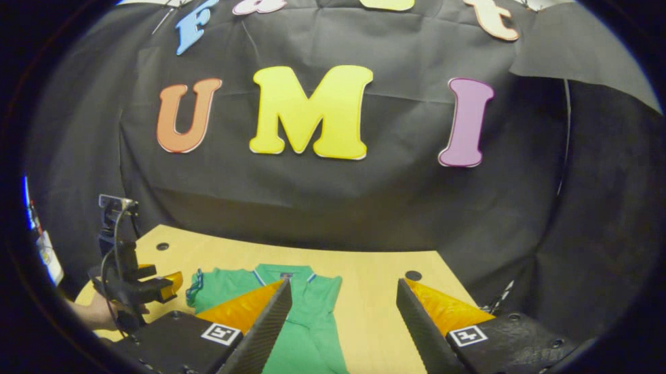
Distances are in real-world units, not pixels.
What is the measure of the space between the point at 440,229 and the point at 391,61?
65.3 cm

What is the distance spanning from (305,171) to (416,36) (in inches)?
25.09

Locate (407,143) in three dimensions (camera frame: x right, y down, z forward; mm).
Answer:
(213, -141, 585)

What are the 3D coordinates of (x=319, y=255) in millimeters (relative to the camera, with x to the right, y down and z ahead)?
(-48, 254, 684)

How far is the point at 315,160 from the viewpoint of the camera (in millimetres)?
619

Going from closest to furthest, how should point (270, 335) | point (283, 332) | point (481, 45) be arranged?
point (270, 335) → point (283, 332) → point (481, 45)

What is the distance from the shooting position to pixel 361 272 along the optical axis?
1.968 feet

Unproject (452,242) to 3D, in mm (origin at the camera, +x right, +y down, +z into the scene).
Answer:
(430, 231, 676)

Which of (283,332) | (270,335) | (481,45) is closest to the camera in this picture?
(270,335)

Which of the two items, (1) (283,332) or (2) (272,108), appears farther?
(2) (272,108)

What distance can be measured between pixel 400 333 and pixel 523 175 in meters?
0.703

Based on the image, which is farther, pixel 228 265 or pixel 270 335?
pixel 228 265

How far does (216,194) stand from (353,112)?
0.528 m

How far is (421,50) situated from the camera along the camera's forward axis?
522mm

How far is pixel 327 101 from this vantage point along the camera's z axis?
577 mm

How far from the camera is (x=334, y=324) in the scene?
0.385 meters

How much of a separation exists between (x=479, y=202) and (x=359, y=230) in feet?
1.401

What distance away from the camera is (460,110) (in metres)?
0.537

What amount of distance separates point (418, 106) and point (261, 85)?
0.480 meters

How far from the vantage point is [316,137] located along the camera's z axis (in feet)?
1.981

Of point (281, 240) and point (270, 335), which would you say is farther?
point (281, 240)

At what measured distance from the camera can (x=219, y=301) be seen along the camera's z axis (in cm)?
40.1

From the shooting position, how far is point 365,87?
561mm
